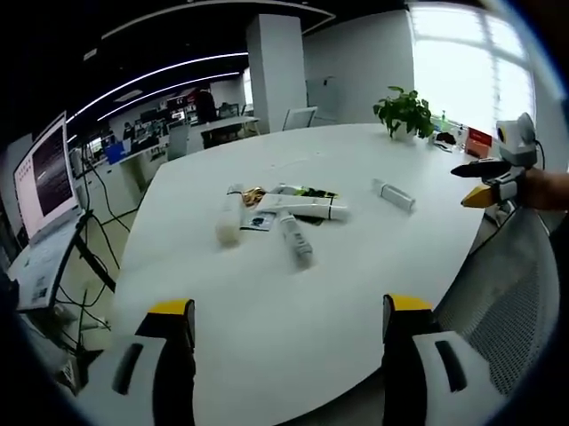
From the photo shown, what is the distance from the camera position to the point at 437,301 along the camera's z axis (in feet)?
0.606

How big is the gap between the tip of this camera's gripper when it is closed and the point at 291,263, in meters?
0.164

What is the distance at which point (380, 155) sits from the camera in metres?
0.677

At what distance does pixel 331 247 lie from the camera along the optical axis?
306 millimetres

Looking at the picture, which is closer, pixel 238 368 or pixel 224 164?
pixel 238 368

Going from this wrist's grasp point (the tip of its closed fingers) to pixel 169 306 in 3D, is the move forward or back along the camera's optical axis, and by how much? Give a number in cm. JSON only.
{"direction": "back", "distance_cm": 4.6}

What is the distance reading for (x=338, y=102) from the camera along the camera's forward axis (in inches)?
113.89

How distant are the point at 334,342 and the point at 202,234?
1.028 feet

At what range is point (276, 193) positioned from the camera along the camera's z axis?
18.28 inches

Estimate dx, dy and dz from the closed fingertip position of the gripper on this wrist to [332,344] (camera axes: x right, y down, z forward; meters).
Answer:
(0.053, 0.102, 0.049)

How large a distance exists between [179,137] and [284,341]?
2189 millimetres

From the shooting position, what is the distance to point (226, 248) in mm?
321

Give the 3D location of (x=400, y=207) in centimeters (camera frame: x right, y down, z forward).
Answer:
(25.7, -1.2, 37.9)

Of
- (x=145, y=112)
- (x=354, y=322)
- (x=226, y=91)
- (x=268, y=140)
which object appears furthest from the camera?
(x=226, y=91)

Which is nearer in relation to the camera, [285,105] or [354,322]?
[354,322]

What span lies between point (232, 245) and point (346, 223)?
0.719ft

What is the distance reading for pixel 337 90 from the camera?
277.0 centimetres

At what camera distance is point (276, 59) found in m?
2.186

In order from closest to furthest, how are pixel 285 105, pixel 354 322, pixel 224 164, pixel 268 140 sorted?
pixel 354 322 → pixel 224 164 → pixel 268 140 → pixel 285 105

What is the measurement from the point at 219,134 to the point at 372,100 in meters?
2.801

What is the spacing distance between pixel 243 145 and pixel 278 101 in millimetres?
2163

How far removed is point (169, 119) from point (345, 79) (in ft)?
14.202

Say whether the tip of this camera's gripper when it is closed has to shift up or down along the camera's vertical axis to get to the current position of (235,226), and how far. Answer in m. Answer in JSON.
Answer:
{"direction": "up", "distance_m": 0.026}

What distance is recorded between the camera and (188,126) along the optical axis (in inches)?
66.17

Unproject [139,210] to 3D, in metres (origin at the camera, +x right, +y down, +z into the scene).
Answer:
(-0.491, -0.006, 0.473)

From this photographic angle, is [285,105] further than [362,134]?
Yes

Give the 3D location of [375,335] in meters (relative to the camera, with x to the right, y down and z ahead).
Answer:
(0.104, 0.148, 0.173)
